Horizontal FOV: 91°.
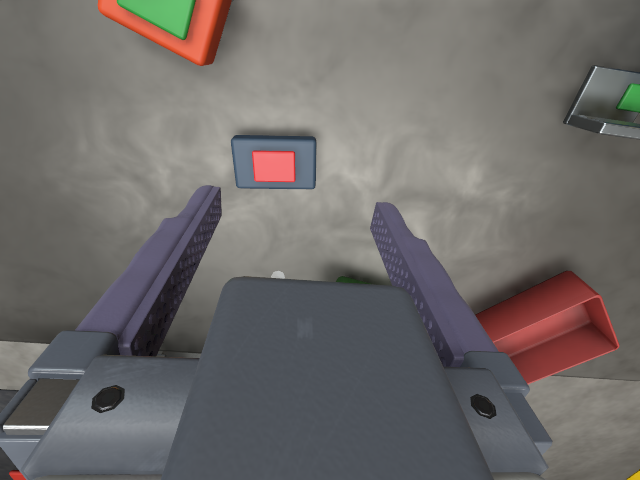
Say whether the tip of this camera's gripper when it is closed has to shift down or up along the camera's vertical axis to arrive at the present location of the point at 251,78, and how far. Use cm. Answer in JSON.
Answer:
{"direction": "up", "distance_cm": 12.6}

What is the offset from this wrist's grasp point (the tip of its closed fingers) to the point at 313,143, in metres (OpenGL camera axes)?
(0.005, 0.073, -0.122)

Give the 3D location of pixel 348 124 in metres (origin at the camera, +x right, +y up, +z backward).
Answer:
(0.027, 0.111, -0.298)

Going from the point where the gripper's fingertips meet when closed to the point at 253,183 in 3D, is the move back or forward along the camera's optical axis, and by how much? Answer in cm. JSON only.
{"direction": "forward", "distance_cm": 14.0}

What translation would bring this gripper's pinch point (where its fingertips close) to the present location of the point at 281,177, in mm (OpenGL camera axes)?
(-26, 43, -133)

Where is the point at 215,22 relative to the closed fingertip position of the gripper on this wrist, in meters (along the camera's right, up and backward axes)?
(-0.065, 0.143, -0.061)

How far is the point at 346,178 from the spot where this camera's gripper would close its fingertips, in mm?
171

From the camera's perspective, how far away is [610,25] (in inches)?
10.32

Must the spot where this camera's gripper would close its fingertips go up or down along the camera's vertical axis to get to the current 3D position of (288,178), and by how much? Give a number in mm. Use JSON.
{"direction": "up", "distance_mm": 43}

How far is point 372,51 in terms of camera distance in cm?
26.7

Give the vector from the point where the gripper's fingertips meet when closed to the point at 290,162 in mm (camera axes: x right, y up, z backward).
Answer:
(-17, 56, -125)

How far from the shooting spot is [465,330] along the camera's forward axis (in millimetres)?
91

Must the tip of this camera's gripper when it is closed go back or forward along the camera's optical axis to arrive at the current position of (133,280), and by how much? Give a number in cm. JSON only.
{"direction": "back", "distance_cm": 7.6}

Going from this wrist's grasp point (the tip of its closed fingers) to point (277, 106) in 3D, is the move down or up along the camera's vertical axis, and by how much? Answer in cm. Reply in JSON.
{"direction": "up", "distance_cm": 10.7}

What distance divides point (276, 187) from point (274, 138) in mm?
47

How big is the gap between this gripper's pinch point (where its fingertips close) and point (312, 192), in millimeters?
170

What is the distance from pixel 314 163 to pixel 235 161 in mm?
75

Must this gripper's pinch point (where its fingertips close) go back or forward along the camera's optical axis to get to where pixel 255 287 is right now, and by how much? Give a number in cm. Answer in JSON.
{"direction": "back", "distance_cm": 12.0}

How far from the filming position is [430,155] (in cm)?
31.6
